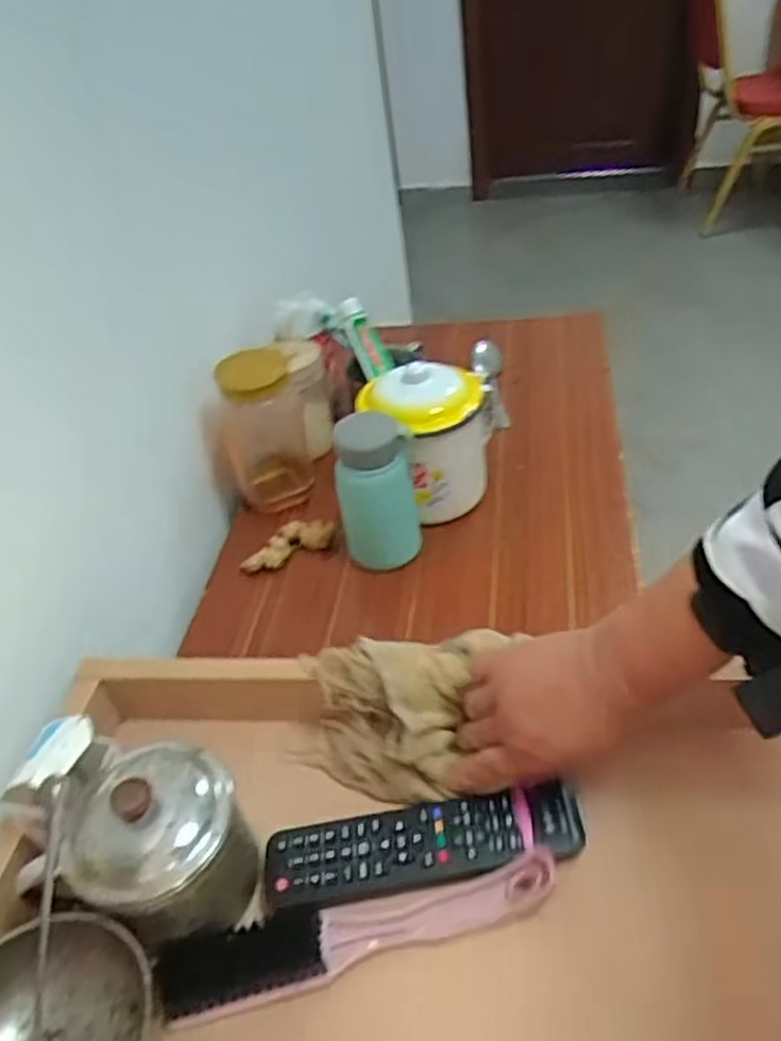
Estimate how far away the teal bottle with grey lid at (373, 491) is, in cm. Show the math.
Edge pixels: (360, 411), (390, 571)
Real size across the view ≈ 15.5 cm
Size in the image = √((390 - 360)² + (571 - 411)²) = 163 px
Focal length ≈ 790 px
Distance = focal length · real size / size in the image = 790 · 15.5 / 163 = 75.1 cm
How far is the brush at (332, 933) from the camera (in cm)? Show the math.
Edge pixels: (156, 993), (555, 877)
Real size across the view ≈ 23.7 cm
Size in the image = √((555 - 156)² + (993 - 877)²) = 416 px
Distance = focal length · real size / size in the image = 790 · 23.7 / 416 = 45.0 cm
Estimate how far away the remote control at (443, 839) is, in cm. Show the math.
Edge pixels: (262, 877), (582, 817)
Real size across the view ≈ 20.3 cm
Size in the image = √((582 - 262)² + (877 - 817)²) = 326 px
Distance = focal length · real size / size in the image = 790 · 20.3 / 326 = 49.2 cm
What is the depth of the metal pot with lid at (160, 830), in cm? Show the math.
Edge pixels: (156, 743), (156, 944)
Real size across the view ≈ 11.7 cm
Size in the image = 944 - 743 = 201 px
Distance = focal length · real size / size in the image = 790 · 11.7 / 201 = 46.0 cm
